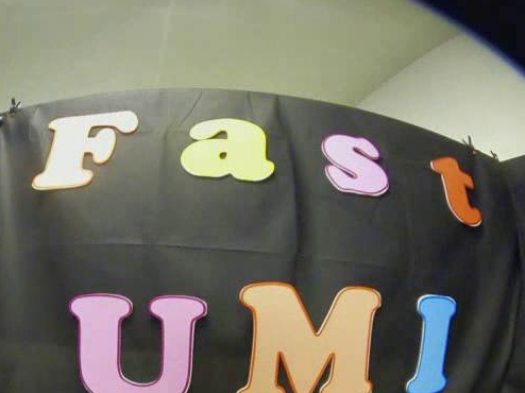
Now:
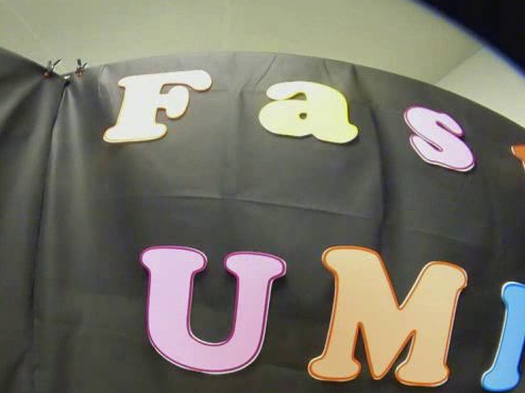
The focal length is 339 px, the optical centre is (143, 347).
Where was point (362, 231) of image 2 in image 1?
[278, 265]
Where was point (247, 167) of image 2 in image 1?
[169, 211]
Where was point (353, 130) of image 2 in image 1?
[270, 166]
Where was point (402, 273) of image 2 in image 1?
[317, 301]
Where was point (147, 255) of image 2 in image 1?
[75, 303]
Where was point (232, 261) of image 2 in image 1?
[156, 306]
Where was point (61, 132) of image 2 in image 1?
out of view
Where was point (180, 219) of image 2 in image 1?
[105, 266]
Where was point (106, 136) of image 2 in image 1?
[35, 183]
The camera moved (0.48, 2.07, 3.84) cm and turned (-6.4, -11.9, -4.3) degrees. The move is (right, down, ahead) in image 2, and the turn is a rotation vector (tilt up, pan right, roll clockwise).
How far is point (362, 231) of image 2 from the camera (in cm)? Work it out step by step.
In image 1: (278, 265)
Lens distortion: too large to triangulate
Depth ~ 53.4 cm
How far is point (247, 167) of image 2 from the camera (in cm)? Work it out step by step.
In image 1: (169, 211)
Lens distortion: too large to triangulate
Depth ~ 58.5 cm
